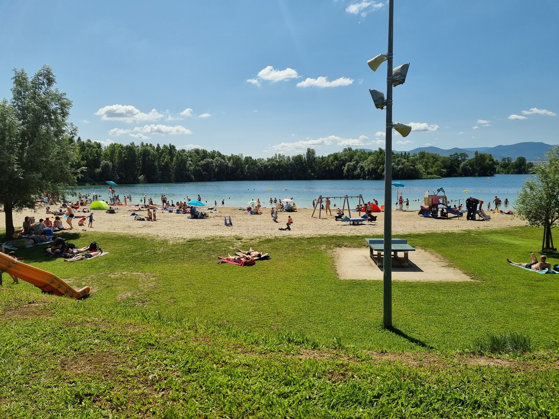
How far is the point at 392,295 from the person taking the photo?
10.2 m

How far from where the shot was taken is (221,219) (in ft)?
102

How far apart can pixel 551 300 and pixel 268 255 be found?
10205mm

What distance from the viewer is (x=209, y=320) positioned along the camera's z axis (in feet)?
26.0

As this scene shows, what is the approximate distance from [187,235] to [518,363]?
1780 centimetres

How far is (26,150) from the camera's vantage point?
1686 centimetres

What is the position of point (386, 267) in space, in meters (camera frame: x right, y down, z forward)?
(2.55, 1.38, 7.70)

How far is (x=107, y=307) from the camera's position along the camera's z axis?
26.9 feet

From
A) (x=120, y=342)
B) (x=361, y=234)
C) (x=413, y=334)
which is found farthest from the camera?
(x=361, y=234)

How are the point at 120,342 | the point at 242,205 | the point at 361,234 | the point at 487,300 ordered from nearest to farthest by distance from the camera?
1. the point at 120,342
2. the point at 487,300
3. the point at 361,234
4. the point at 242,205

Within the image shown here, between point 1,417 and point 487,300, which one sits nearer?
point 1,417

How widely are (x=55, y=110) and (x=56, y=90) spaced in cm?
113

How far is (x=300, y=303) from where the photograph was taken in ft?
30.6

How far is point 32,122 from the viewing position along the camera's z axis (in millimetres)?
17344

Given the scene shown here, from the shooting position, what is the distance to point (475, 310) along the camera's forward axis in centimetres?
880

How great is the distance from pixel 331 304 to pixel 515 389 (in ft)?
17.8

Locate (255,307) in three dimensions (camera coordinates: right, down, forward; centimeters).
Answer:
(-68, 272, 903)

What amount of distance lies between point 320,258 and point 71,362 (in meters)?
11.3

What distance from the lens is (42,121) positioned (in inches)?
698

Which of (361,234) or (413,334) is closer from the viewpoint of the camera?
(413,334)

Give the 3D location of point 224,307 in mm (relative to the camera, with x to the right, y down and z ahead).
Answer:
(-1524, 2715, 8984)

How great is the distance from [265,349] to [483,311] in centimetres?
658
